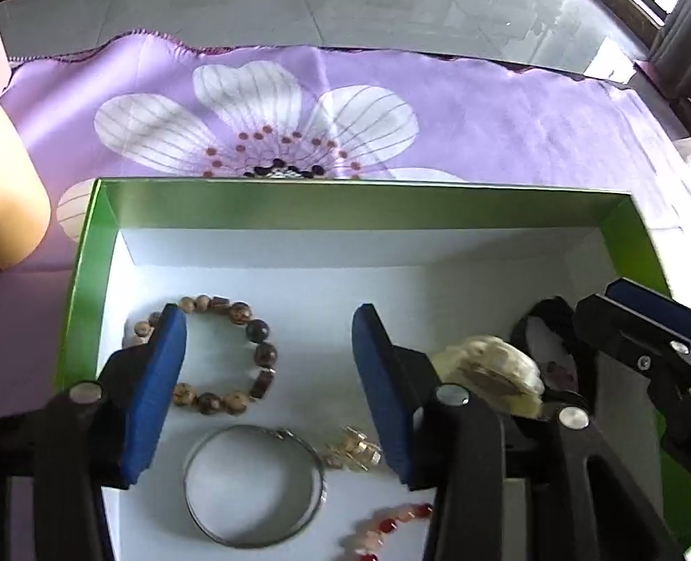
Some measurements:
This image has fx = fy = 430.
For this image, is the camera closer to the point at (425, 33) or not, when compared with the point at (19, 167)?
No.
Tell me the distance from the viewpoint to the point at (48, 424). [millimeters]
61 mm.
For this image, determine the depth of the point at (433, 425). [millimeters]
79 mm.
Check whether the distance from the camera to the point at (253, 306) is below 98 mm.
No.
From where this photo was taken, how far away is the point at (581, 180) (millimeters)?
315 mm.
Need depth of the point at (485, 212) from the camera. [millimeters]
195 mm.
